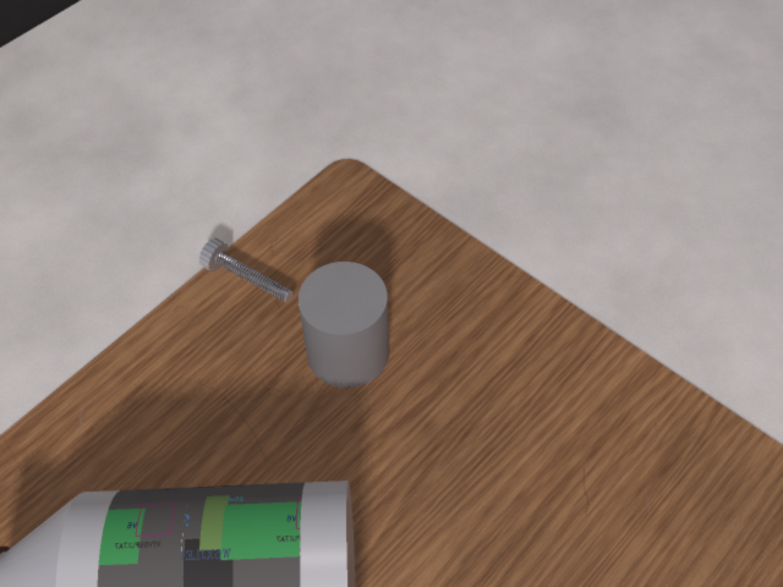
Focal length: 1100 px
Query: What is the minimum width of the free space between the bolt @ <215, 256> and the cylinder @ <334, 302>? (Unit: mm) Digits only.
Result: 17
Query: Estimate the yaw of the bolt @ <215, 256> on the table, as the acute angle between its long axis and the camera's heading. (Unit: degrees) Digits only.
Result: 55
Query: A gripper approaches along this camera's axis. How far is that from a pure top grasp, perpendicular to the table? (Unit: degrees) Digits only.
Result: 35
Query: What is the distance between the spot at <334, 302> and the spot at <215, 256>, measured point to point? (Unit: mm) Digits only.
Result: 80
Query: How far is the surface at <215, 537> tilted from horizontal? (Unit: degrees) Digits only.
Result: 5
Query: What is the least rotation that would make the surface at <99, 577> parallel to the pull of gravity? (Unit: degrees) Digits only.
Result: 75
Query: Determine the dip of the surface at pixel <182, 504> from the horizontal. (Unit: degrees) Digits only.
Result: 32
